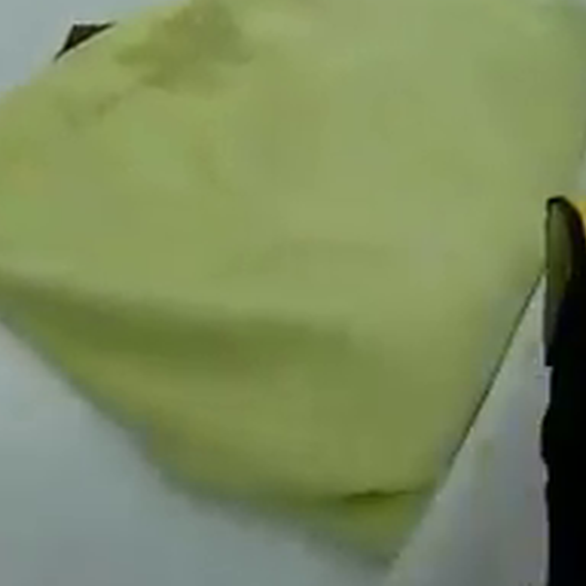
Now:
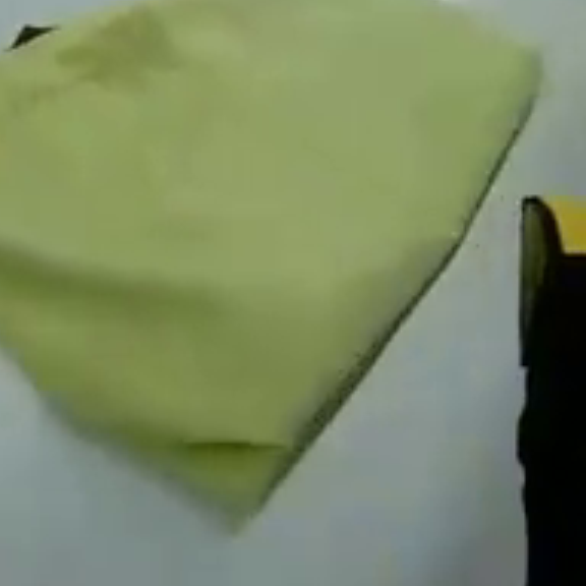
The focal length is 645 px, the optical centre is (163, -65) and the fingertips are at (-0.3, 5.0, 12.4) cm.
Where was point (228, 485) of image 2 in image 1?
[376, 540]
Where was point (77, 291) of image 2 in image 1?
[176, 340]
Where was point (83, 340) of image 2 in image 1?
[191, 395]
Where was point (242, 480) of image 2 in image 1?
[389, 534]
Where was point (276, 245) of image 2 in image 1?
[380, 262]
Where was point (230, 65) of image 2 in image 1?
[301, 55]
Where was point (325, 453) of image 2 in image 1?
[453, 490]
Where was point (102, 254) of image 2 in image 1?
[200, 291]
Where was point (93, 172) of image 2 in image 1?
[176, 193]
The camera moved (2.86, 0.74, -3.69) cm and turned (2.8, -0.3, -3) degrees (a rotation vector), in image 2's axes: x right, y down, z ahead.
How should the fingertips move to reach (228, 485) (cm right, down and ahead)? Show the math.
Same point in image 1: (376, 540)
Lens distortion: too large to triangulate
Depth ≈ 14.3 cm
Right of the camera ≈ 2.0 cm
Down from the camera ≈ 16.9 cm
Offset = (right, down, depth) - fingertips = (2.0, 16.9, 14.3) - (-0.3, 5.0, 12.4) = (2.3, 11.9, 1.9) cm
If I closed now, would that point be between the fingertips? no
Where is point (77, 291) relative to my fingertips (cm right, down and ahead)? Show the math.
Same point in image 1: (176, 340)
Lens distortion: too large to triangulate
Depth ≈ 20.2 cm
Right of the camera ≈ -3.0 cm
Down from the camera ≈ 12.6 cm
Offset = (right, down, depth) - fingertips = (-3.0, 12.6, 20.2) - (-0.3, 5.0, 12.4) = (-2.7, 7.6, 7.8) cm
If I closed now, would that point be between the fingertips? no
